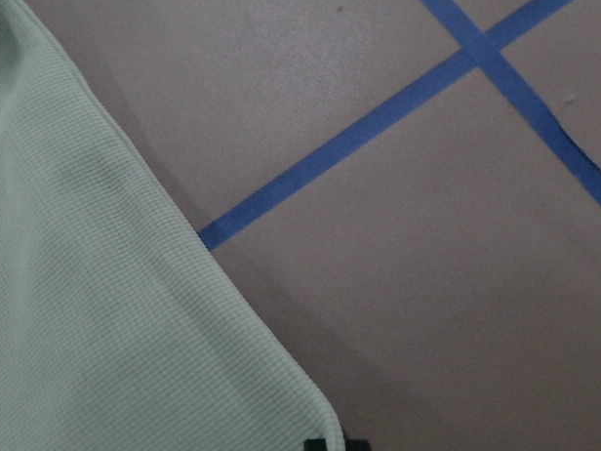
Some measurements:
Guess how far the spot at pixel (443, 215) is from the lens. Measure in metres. 0.174 m
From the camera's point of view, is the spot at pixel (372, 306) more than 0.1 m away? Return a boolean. true
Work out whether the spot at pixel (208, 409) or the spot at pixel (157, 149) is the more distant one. the spot at pixel (157, 149)
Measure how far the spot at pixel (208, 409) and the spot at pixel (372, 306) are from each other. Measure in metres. 0.072 m
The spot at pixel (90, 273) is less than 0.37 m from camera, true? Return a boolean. true
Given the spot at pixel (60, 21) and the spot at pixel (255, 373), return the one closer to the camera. the spot at pixel (255, 373)
